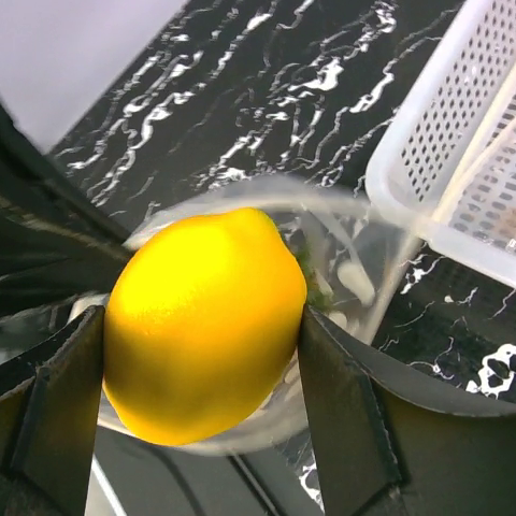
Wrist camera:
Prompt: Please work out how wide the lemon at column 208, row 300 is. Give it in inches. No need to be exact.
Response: About 3 in, judging by the image.

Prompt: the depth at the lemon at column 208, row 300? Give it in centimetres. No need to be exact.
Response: Around 12 cm.

